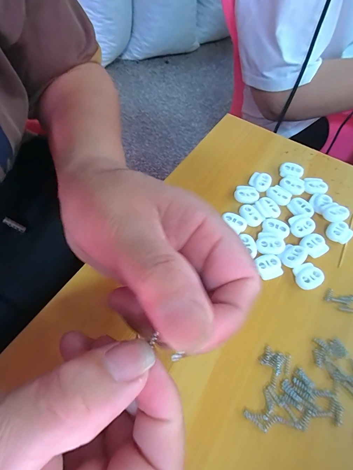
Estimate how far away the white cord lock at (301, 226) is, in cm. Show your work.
Edge pixels: (289, 226), (315, 226)
Actual size ≈ 2.2 cm
Size in pixels = 315 − 289 = 26 px
Focal length ≈ 260 px
Distance = focal length × actual size ÷ size in pixels = 260 × 2.2 ÷ 26 = 22.0 cm
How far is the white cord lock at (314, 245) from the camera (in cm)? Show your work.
Edge pixels: (305, 235), (323, 255)
Actual size ≈ 2.1 cm
Size in pixels = √((323 − 305)² + (255 − 235)²) = 27 px
Distance = focal length × actual size ÷ size in pixels = 260 × 2.1 ÷ 27 = 20.2 cm
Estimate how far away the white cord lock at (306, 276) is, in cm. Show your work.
Edge pixels: (296, 283), (321, 270)
Actual size ≈ 2.2 cm
Size in pixels = √((321 − 296)² + (283 − 270)²) = 28 px
Distance = focal length × actual size ÷ size in pixels = 260 × 2.2 ÷ 28 = 20.4 cm
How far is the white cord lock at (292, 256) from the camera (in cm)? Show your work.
Edge pixels: (301, 246), (285, 266)
Actual size ≈ 2.0 cm
Size in pixels = √((301 − 285)² + (266 − 246)²) = 26 px
Distance = focal length × actual size ÷ size in pixels = 260 × 2.0 ÷ 26 = 20.0 cm
